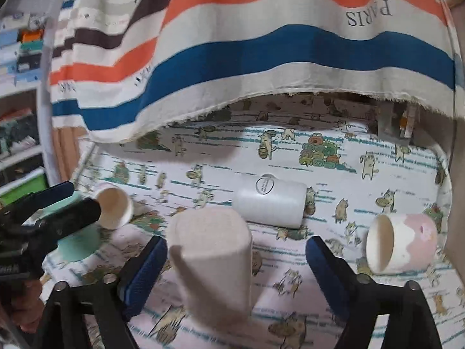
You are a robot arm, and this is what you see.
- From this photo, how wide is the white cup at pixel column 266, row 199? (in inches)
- approximately 4.2 in
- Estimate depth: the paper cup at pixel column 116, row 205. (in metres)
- approximately 0.322 m
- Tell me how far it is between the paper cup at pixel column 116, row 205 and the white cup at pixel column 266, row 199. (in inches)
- approximately 10.8 in
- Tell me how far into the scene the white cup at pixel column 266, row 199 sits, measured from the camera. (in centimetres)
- approximately 29.0 cm
